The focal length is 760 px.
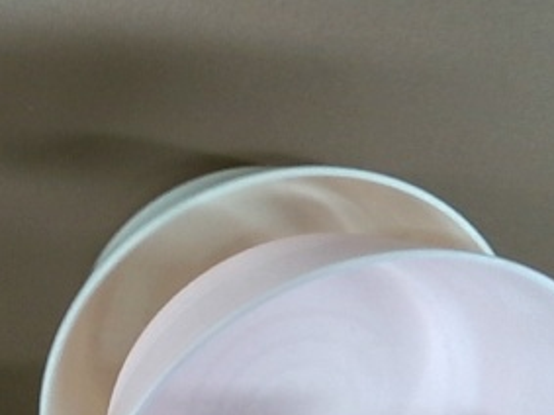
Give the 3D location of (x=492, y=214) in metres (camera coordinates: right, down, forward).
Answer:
(0.066, 0.002, 0.252)

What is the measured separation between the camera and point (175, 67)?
203 millimetres

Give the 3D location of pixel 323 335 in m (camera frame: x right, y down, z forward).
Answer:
(0.012, 0.034, 0.203)

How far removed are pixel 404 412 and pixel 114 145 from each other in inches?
4.18

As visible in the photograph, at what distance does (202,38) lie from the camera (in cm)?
20.3

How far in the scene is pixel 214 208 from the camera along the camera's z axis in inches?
8.43

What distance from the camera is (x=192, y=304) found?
6.43 inches

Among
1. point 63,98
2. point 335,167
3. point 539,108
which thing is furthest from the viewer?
point 539,108

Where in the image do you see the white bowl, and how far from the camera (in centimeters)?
(92,337), 20.9 centimeters

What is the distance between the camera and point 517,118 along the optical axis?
0.24 meters

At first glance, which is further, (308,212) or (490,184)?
(490,184)

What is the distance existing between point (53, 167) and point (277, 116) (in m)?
0.06

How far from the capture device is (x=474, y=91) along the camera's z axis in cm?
23.4

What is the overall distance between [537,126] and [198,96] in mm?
106

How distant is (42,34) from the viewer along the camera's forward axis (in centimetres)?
18.9

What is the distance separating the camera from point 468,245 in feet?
0.76

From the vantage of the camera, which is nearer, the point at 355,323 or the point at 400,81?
the point at 355,323

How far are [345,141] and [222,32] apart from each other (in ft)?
0.16
